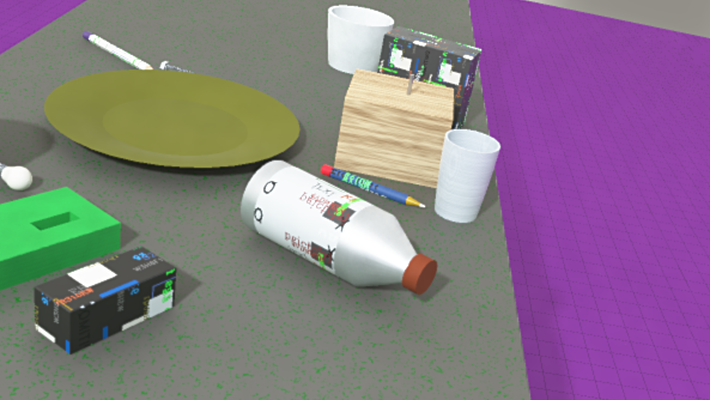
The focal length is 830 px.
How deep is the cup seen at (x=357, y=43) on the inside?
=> 64 millimetres
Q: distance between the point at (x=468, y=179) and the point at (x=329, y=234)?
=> 186 millimetres
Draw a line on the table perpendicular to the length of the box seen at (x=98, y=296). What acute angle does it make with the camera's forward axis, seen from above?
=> 51 deg
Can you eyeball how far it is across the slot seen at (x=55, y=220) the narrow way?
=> 14 millimetres
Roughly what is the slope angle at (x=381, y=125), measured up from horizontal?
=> 90 deg
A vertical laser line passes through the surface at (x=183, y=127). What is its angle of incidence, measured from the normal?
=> 0 deg
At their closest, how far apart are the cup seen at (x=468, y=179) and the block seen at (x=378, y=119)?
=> 24 millimetres
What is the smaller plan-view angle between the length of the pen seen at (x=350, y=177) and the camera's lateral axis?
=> 27 deg
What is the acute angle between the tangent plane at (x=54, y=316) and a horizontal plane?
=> 90 deg
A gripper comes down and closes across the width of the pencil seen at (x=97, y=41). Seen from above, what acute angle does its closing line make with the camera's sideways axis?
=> 52 deg
